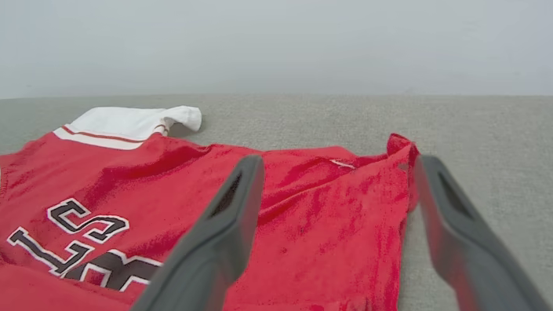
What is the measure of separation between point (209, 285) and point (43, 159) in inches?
15.88

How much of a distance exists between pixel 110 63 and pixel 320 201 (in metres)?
0.619

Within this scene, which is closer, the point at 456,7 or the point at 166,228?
the point at 166,228

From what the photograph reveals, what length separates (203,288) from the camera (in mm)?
73

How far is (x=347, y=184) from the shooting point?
27.8cm

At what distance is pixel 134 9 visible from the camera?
667 mm

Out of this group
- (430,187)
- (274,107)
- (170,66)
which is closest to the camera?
(430,187)

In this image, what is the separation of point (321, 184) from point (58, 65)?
2.341 ft

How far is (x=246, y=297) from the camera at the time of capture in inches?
9.45

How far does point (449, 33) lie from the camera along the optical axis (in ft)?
1.713

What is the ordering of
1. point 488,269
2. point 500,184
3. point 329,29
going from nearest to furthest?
point 488,269, point 500,184, point 329,29

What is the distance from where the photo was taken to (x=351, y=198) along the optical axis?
0.889 ft

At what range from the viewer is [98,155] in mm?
395

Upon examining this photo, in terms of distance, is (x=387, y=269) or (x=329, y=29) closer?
(x=387, y=269)

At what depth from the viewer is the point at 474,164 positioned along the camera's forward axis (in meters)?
0.295

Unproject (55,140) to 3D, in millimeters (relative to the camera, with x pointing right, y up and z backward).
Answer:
(-233, 16, -440)

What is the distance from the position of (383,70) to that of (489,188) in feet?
1.173

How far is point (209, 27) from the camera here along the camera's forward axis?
0.644 meters

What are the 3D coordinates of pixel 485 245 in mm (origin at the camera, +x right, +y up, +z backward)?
(41, -18, -71)

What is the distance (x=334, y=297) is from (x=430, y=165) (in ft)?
0.500

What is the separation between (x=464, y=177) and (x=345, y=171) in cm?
9.5

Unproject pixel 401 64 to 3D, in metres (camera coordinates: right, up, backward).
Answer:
(0.194, 0.143, -0.574)

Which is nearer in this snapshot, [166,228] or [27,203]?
[166,228]
